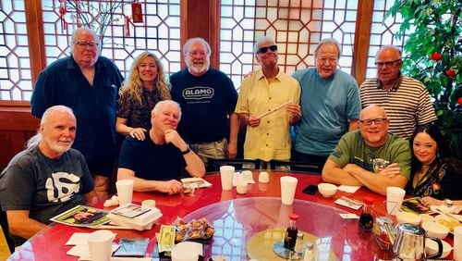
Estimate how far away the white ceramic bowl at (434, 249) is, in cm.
135.1
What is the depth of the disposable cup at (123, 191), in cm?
168.0
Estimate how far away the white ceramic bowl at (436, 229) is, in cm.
150.0
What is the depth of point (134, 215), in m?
1.508
